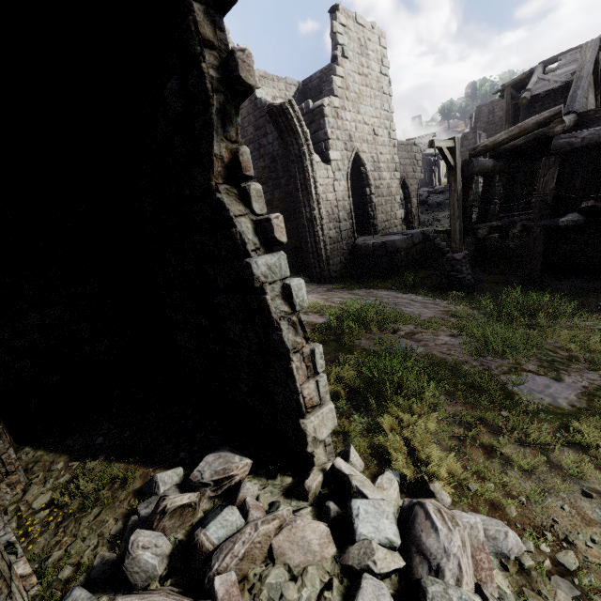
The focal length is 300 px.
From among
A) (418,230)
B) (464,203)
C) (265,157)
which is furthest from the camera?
(265,157)

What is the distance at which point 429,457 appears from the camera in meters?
3.91

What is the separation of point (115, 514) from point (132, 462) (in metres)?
0.80

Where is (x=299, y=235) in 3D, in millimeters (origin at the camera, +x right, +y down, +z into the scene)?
(-70, -3248, 14953)

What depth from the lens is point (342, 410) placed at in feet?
16.6

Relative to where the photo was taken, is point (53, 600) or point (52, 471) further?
point (52, 471)

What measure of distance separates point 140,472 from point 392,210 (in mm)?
15903

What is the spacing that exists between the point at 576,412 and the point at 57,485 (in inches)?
298

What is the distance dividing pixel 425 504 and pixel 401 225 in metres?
16.3

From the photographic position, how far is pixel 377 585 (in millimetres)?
2338

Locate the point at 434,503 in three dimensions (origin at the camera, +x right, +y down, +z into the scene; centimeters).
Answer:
(123, 187, 277)

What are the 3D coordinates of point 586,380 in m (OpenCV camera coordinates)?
(4.71, 1.32, 4.95)

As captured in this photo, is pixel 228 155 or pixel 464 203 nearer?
pixel 228 155

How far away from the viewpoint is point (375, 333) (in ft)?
24.2

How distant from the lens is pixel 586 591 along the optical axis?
8.40ft

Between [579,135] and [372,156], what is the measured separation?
812cm

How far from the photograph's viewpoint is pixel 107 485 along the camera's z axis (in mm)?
4199

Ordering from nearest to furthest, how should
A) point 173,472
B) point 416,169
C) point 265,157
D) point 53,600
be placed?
point 53,600, point 173,472, point 265,157, point 416,169

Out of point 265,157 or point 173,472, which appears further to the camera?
point 265,157

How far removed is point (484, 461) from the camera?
151 inches

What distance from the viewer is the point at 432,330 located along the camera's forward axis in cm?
735

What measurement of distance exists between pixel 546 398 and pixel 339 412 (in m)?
3.27

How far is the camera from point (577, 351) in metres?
5.82
